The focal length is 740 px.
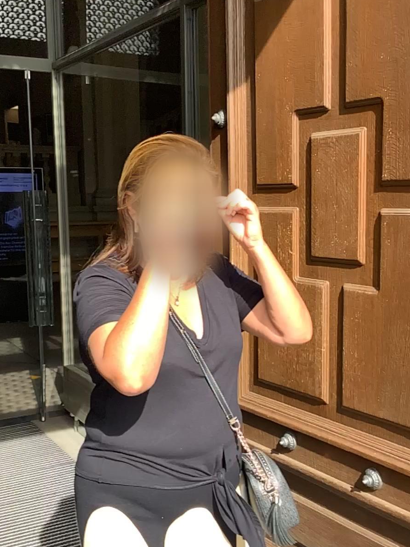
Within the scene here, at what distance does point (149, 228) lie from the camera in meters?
1.36

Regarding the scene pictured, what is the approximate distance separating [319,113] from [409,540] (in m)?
1.23

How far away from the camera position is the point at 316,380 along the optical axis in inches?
88.9

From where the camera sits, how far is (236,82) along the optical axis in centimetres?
247

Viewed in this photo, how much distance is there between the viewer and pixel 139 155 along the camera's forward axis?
58.1 inches

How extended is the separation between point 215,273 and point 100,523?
1.88 ft

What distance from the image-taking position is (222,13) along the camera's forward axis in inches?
99.1

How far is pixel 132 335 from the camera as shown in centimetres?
132

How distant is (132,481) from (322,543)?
102 centimetres

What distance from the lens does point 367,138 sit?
78.7 inches

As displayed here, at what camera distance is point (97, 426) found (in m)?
1.54

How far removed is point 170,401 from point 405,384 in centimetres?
76

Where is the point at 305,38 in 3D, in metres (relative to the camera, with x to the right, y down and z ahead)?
(0.29, -0.69, 2.16)

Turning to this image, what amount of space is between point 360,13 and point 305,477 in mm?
1393

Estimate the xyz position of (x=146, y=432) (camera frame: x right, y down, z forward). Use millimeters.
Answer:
(-117, 318, 1479)

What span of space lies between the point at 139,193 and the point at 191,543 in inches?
28.3

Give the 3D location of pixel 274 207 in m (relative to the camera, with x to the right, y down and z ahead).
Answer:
(0.22, -0.21, 2.37)

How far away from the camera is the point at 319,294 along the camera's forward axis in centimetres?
219
